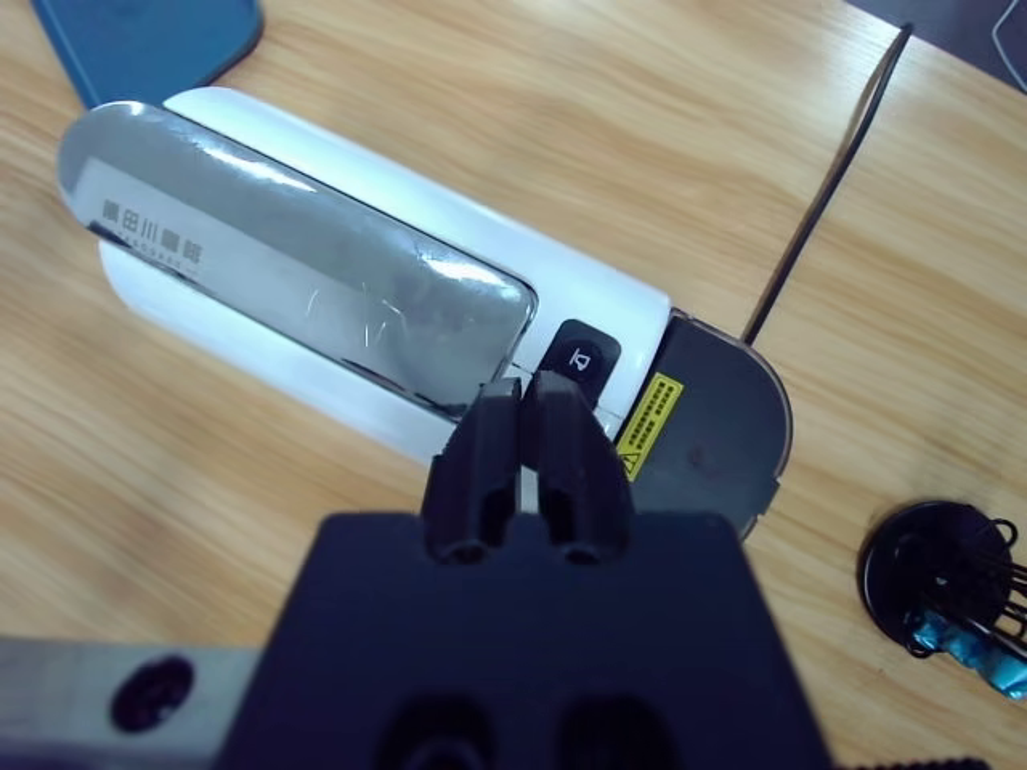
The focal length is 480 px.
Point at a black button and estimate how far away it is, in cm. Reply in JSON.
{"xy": [583, 353], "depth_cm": 14.5}
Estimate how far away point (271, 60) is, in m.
0.379
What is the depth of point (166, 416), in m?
0.388
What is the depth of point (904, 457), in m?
0.347
